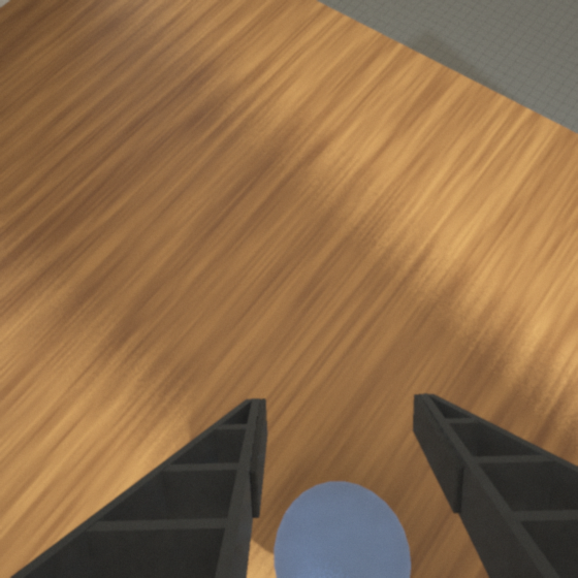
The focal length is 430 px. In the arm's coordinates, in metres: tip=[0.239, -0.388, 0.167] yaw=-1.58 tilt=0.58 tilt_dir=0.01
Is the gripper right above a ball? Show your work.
Ball: at (341, 536)
Spot straight below the gripper: (321, 431)
Error right in the image ~ 0.003 m
Error up in the image ~ -0.040 m
Image right, in the arm's axes = (cos(yaw), sin(yaw)) = (cos(-1.58), sin(-1.58)) = (-0.009, -1.000)
Image up, in the arm's axes = (-sin(yaw), cos(yaw)) = (1.000, -0.009)
Move = error right * image right + error up * image up = 0.003 * (-0.009, -1.000) + (-0.040) * (1.000, -0.009) = (-0.040, -0.003) m
New position = tip + move = (0.239, -0.388) + (-0.040, -0.003) = (0.199, -0.391) m
Length of the move = sqrt((-0.040)**2 + (-0.003)**2) = 0.040 m
Lined up (within 0.02 m)? 0.040 >= 0.02, so no
